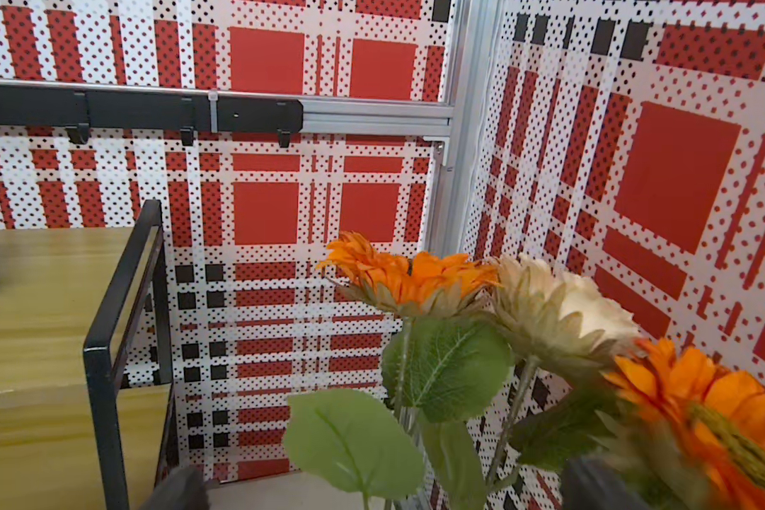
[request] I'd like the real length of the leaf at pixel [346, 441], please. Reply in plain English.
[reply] 2.8 inches or so.
